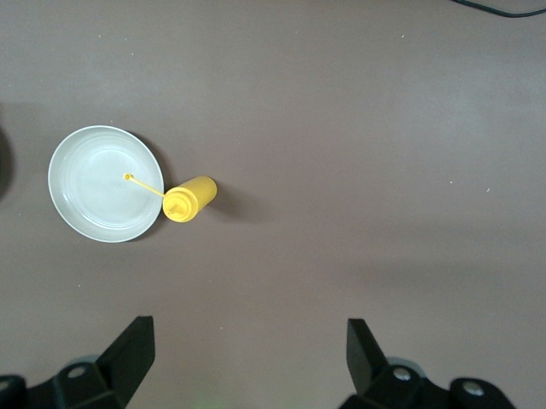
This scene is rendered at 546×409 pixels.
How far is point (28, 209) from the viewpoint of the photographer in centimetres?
58.7

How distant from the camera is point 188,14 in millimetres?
515

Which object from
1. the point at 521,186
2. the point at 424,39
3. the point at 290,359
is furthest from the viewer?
the point at 290,359

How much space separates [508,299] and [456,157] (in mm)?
277

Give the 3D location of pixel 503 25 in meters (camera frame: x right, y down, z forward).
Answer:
(0.351, -0.277, 0.503)

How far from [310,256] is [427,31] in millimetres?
406

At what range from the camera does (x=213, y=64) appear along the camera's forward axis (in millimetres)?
528

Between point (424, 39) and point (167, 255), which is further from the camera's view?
point (167, 255)

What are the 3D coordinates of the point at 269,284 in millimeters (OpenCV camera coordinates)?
(-11, 141, 595)

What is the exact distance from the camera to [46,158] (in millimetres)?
568

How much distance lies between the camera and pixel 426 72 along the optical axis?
519mm

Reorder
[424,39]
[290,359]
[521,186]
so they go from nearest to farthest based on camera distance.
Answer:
[424,39] < [521,186] < [290,359]

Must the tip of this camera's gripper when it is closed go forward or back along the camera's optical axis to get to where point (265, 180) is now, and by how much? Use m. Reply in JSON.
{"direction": "forward", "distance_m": 0.396}

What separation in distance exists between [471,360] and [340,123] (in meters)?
0.498

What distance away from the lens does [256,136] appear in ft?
1.795

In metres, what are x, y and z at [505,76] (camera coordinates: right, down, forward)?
(0.363, -0.205, 0.516)

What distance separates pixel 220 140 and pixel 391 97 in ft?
0.937

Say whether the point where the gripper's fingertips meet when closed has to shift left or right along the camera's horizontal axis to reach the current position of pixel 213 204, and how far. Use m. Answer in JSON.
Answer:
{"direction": "left", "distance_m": 0.095}

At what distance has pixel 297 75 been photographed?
527 mm

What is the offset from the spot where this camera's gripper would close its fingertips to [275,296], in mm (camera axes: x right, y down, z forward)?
(12, 104, 436)

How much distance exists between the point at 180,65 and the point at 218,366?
0.549 m

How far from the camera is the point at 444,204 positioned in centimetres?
55.7

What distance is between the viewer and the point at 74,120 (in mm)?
554

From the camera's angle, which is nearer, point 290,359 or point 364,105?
point 364,105

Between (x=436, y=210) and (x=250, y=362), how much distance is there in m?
0.440

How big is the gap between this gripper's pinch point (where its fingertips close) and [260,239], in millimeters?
417
